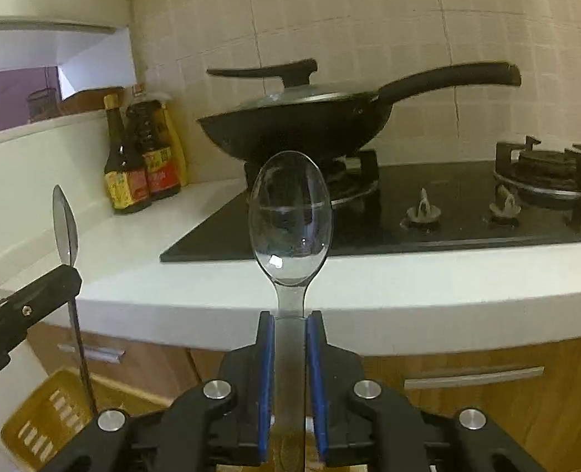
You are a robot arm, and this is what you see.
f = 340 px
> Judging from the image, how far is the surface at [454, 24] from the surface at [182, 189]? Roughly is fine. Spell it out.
Eight hundred millimetres
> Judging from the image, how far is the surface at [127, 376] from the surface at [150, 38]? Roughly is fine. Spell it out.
Eight hundred sixty-eight millimetres
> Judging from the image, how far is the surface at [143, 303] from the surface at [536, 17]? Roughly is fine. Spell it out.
Nine hundred eighty-three millimetres
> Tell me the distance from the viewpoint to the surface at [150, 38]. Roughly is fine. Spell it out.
Seven hundred ninety-one millimetres
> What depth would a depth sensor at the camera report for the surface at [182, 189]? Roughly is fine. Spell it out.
Eight hundred sixty millimetres
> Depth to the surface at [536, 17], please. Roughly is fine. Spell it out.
Five hundred thirty-three millimetres
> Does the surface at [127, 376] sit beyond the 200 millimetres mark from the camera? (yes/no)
Yes
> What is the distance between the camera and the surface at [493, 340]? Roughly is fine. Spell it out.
Two hundred thirty-six millimetres
